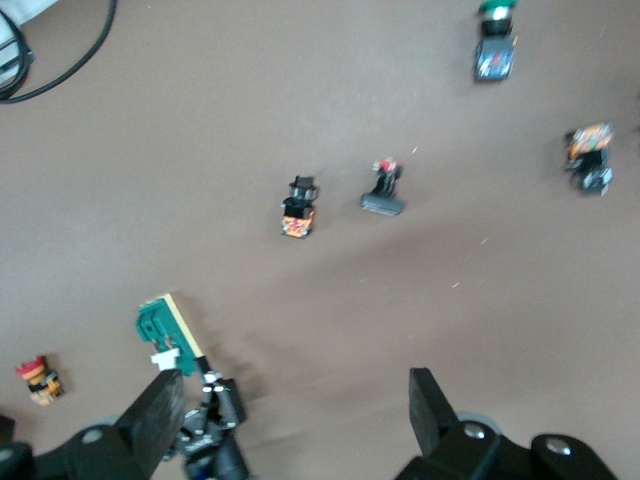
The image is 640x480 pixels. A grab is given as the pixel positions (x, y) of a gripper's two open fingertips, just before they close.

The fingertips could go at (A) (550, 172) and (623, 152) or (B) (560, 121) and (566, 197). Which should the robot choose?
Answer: A

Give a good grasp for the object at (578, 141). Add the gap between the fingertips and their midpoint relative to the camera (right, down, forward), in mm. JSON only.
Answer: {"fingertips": [[559, 166], [611, 157]], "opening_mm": 55, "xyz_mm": [306, -93, 446]}

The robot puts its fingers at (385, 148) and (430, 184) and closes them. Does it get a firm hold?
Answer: No

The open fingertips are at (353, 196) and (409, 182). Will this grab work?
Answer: Yes

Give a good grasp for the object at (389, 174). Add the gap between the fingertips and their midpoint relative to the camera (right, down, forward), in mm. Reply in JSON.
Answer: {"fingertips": [[349, 190], [415, 194]], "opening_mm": 82, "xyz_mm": [75, -62, 487]}

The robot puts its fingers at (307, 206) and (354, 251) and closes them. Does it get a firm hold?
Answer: No

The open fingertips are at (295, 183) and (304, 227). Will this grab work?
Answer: No

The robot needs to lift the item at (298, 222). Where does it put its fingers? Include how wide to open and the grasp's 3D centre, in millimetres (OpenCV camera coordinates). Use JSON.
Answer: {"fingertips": [[278, 201], [322, 209]], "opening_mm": 59, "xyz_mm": [-29, -47, 508]}

